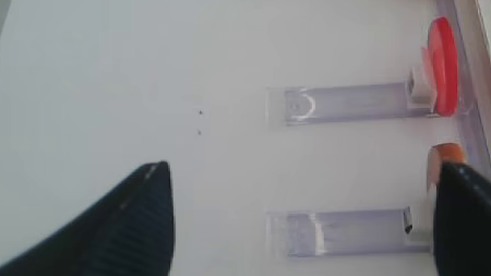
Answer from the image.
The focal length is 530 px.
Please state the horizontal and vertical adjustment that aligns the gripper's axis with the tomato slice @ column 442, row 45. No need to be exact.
0.11 m right and 0.07 m down
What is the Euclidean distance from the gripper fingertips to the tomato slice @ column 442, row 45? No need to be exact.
Approx. 0.31 m
